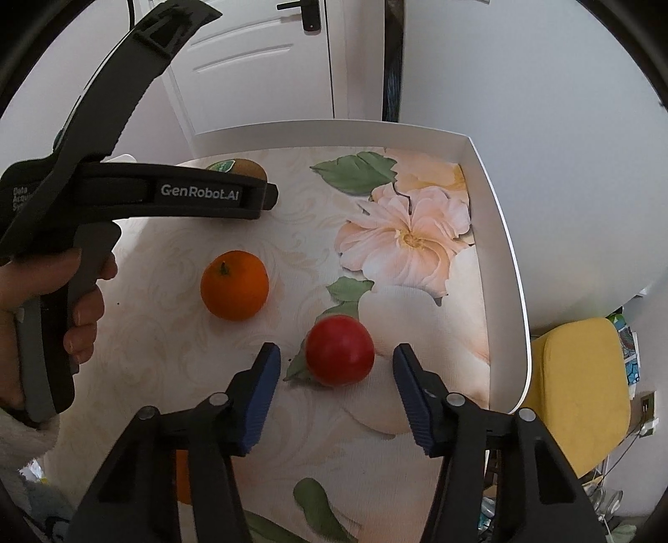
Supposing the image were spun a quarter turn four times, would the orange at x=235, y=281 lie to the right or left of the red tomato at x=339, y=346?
Left
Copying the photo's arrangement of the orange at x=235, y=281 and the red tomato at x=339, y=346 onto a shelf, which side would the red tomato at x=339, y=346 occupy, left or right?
Right
